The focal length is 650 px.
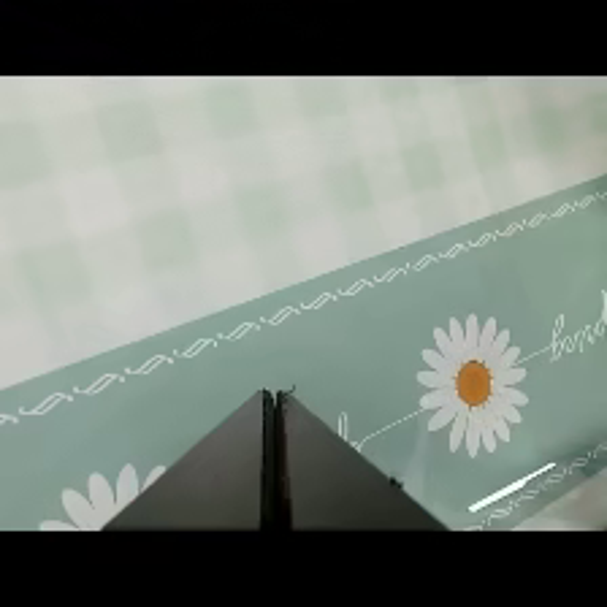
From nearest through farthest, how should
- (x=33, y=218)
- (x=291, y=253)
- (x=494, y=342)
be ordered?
(x=33, y=218)
(x=291, y=253)
(x=494, y=342)

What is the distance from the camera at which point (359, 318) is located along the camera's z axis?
511 mm

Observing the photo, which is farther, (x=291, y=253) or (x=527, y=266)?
(x=527, y=266)

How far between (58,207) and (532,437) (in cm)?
43.8

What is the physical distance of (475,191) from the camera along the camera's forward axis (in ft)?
1.875

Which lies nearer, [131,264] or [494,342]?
[131,264]

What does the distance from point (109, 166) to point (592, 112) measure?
1.569ft

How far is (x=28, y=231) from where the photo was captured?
0.410 m

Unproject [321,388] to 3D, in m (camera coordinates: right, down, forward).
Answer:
(0.029, 0.057, 0.492)

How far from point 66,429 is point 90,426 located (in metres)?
0.015

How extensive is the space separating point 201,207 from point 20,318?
0.470ft

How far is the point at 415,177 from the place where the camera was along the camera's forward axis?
54.4cm

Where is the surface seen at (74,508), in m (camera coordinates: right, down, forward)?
(-0.131, 0.123, 0.410)

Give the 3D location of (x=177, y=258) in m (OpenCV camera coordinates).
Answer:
(-0.073, -0.038, 0.450)

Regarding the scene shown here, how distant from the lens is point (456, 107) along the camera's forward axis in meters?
0.567

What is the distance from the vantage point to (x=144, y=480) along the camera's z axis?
0.430m

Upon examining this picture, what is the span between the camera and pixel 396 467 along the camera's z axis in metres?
0.516

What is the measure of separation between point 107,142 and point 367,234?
210mm

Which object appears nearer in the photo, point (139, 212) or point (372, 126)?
point (139, 212)

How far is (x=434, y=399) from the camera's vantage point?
21.10 inches

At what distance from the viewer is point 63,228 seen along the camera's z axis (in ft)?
1.375

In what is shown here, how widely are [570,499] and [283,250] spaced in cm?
35.7

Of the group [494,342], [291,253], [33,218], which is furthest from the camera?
[494,342]
